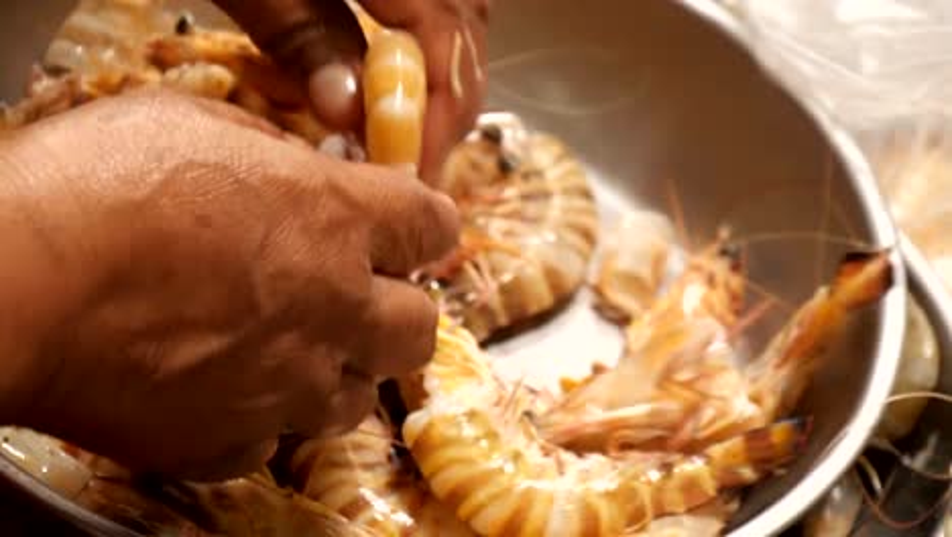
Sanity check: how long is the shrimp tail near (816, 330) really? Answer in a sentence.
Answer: It measures roughly 0.055 m.
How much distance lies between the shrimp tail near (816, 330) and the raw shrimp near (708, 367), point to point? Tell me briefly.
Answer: About 0.032 m apart.
